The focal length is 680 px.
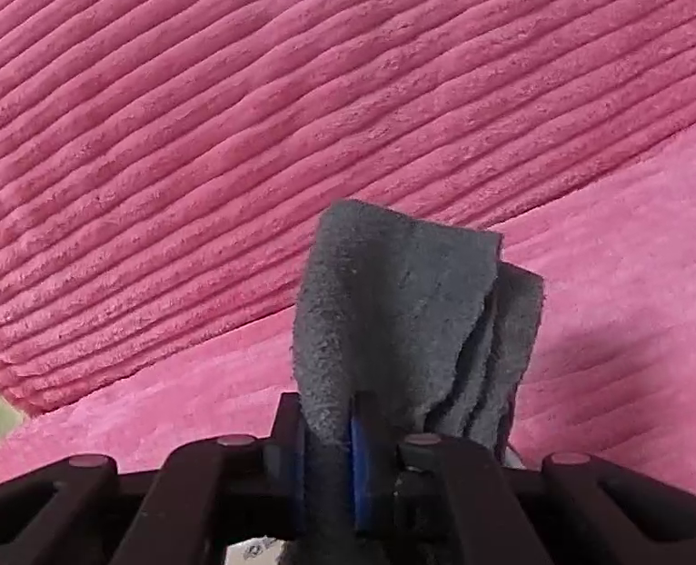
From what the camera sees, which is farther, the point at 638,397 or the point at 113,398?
the point at 113,398

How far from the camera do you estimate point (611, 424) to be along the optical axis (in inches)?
9.60

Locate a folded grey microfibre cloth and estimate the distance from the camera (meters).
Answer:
(409, 302), 0.154 meters

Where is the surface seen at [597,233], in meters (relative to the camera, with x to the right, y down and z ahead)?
(0.143, -0.027, 0.370)

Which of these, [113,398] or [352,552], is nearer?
[352,552]

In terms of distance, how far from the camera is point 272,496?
3.69 inches

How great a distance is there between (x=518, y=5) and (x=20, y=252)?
14.76 inches

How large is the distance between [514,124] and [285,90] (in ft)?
0.47

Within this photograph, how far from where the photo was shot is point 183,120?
0.41 m

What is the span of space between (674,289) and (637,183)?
125 mm

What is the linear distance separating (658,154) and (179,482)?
1.354ft

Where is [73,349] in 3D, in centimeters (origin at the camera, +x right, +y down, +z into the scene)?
(-20.5, 5.1, 47.5)

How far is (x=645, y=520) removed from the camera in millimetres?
75

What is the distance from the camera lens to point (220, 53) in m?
0.39

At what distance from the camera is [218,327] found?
463mm

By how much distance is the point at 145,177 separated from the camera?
42.4cm

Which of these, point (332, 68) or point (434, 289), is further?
point (332, 68)

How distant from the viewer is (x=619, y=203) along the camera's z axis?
15.18 inches
